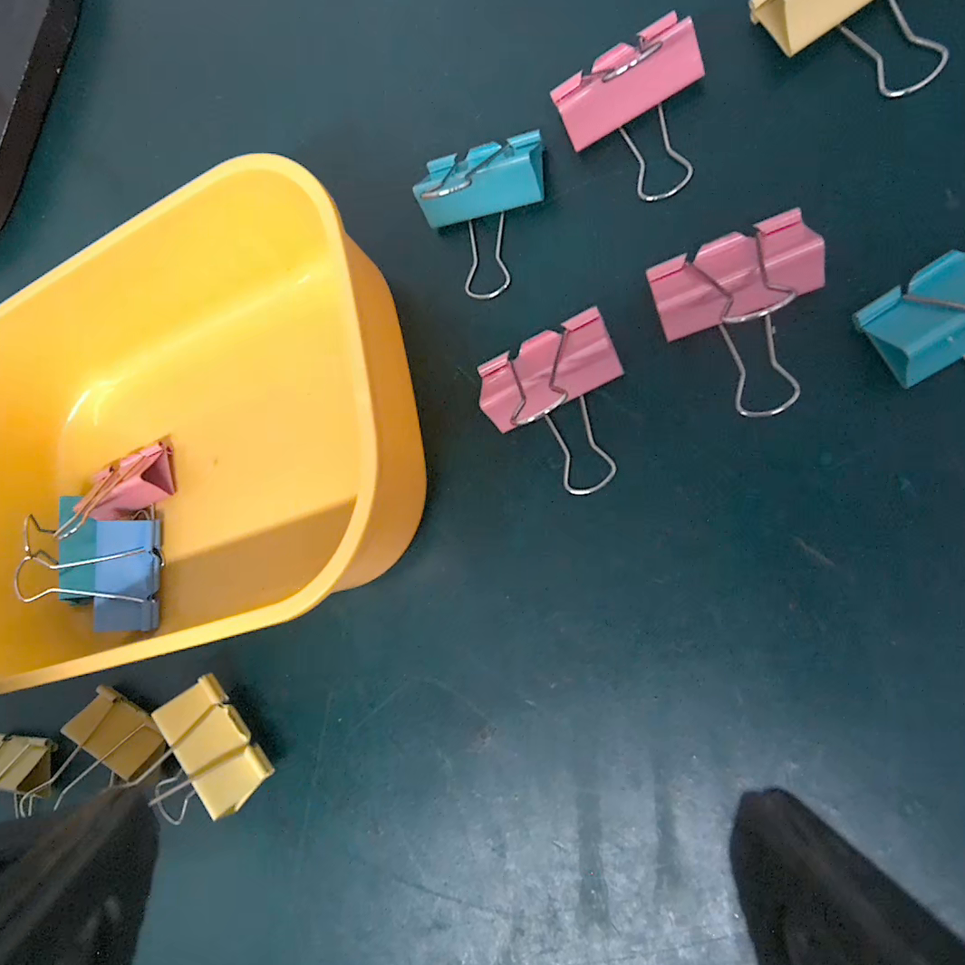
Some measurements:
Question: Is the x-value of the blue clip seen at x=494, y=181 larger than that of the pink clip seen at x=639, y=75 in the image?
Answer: no

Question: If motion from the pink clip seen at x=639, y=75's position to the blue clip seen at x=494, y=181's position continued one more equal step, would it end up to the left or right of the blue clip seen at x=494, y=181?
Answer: left

